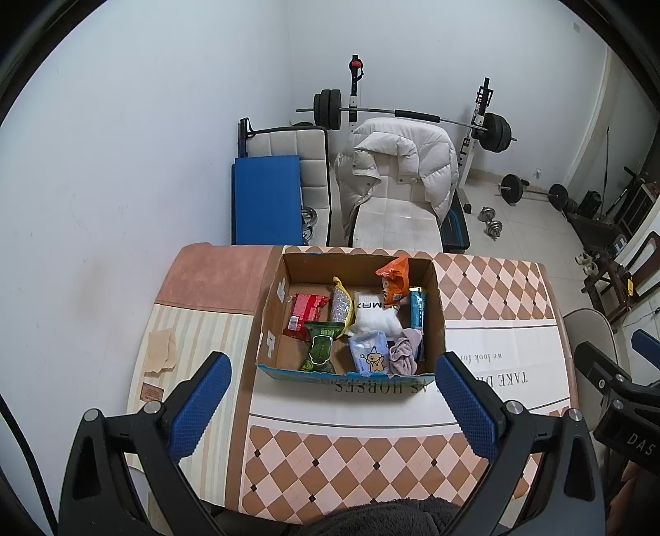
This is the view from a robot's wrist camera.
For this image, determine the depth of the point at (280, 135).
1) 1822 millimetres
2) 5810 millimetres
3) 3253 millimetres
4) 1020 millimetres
4
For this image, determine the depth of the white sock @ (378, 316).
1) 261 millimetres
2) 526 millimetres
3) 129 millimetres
2
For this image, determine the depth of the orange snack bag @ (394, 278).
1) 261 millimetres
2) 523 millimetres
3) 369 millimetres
2
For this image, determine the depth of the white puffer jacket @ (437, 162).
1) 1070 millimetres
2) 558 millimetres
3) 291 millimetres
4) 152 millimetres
1
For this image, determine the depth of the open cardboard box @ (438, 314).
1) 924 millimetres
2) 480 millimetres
2
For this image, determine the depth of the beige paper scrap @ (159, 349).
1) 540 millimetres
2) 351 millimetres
1
